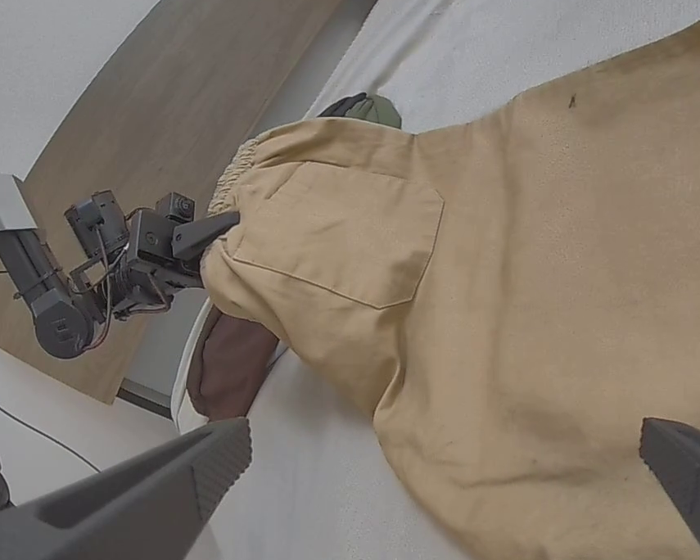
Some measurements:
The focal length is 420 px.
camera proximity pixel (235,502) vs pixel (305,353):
pixel (305,353)
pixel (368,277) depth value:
28.2 centimetres
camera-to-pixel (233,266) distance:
30.8 centimetres
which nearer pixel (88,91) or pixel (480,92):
pixel (480,92)
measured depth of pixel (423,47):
53.8 centimetres
